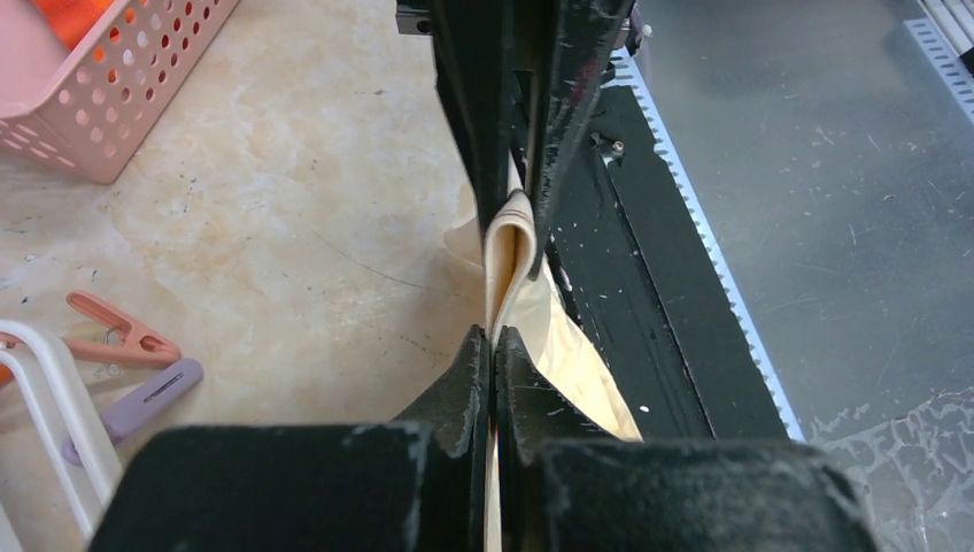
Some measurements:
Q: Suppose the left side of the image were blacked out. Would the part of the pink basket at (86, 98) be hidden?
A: yes
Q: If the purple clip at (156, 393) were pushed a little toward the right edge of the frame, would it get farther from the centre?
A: no
